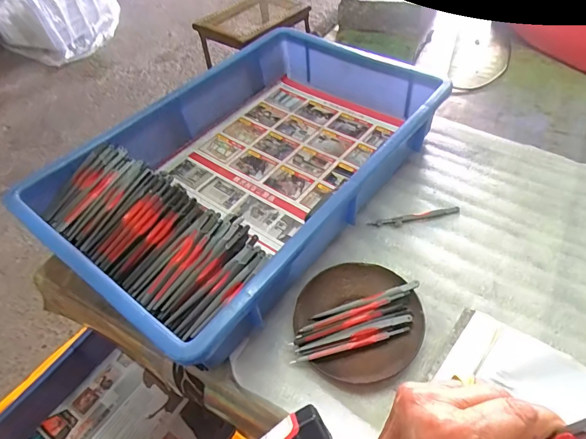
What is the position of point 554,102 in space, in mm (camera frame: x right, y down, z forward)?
(378, -169, 544)

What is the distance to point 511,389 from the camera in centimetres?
26.2

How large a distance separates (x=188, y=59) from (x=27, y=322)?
122.1 centimetres

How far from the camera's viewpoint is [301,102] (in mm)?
594

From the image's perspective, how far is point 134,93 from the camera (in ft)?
5.29

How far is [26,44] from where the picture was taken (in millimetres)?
1855

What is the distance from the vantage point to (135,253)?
0.39 meters

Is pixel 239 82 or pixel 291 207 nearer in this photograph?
pixel 291 207

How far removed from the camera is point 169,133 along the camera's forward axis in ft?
1.67

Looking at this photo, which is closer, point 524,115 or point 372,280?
point 372,280

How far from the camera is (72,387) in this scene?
0.64 m

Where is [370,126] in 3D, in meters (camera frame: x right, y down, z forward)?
(0.109, -0.130, 0.545)

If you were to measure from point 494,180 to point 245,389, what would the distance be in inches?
14.22

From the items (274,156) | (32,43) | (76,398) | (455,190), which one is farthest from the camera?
(32,43)

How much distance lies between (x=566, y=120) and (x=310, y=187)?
14.59 inches

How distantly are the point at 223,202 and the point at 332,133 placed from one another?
17.9 cm

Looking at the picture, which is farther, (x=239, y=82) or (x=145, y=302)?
(x=239, y=82)

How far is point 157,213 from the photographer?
1.319ft

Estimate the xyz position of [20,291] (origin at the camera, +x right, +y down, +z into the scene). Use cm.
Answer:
(-68.8, 18.4, 106.9)

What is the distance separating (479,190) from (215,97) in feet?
1.19

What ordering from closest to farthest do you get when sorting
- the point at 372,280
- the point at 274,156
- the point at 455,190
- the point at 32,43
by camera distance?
1. the point at 372,280
2. the point at 455,190
3. the point at 274,156
4. the point at 32,43

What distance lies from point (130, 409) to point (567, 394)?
1.941ft

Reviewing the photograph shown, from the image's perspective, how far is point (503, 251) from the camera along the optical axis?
399 mm
